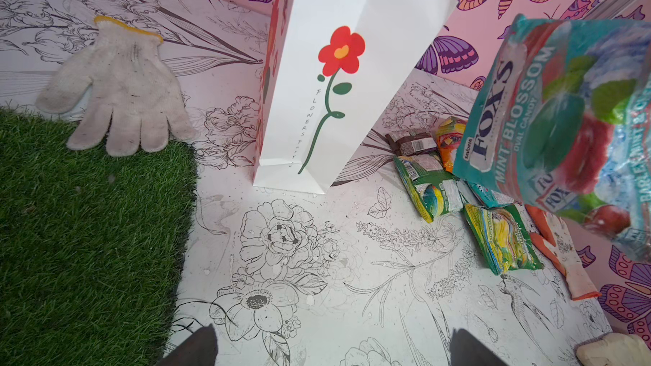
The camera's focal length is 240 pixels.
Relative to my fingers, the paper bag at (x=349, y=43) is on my right.
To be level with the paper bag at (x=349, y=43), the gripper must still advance 16.0 cm.
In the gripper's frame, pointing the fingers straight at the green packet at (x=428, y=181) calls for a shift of 18.3 cm to the right and 7.6 cm down.
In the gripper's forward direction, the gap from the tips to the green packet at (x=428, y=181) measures 35.2 cm.
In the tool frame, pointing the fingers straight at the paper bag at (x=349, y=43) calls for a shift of 1.7 cm to the right and 10.8 cm up.
